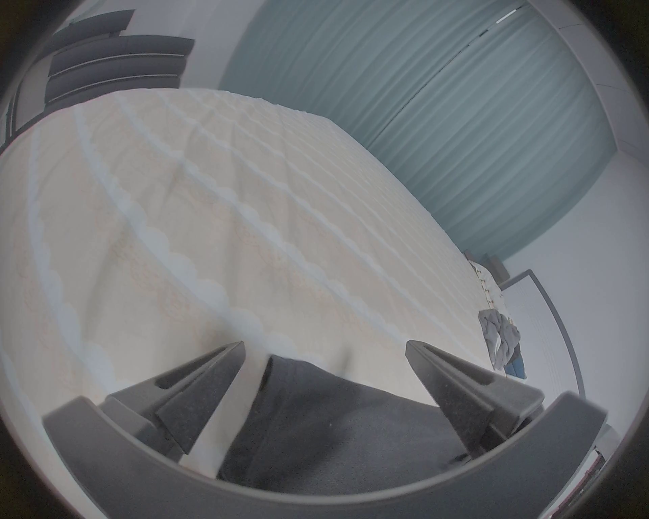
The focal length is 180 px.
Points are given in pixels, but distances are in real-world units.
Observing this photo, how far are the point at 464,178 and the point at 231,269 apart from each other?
1.70 metres

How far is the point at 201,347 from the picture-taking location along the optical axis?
0.08 m

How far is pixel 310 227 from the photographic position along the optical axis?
0.20 meters

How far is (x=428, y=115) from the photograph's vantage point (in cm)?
94.9

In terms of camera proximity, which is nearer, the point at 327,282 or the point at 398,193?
the point at 327,282

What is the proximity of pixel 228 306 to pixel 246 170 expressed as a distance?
16.5 cm

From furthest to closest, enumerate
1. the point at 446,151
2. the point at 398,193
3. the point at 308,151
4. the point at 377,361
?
the point at 446,151, the point at 398,193, the point at 308,151, the point at 377,361

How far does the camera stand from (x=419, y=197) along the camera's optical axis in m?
1.31

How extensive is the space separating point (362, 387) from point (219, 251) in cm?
15.2

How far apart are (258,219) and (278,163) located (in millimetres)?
133

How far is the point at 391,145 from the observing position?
1168 mm

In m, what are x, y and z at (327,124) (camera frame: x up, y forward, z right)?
(0.692, 0.763, 0.026)

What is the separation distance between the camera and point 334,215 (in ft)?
0.80

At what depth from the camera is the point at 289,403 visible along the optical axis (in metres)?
0.09

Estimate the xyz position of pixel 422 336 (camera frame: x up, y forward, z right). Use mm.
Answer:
(-109, 215, 141)

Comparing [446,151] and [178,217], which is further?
[446,151]

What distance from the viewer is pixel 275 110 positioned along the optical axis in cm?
42.3

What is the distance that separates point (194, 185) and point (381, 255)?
0.25 meters

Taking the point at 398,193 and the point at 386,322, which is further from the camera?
the point at 398,193

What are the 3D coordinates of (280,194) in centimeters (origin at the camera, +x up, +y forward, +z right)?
(7.8, 19.9, -5.0)

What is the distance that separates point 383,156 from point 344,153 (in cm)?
94.8

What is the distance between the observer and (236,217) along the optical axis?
14.4 centimetres

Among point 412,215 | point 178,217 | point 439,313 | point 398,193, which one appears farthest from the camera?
point 398,193
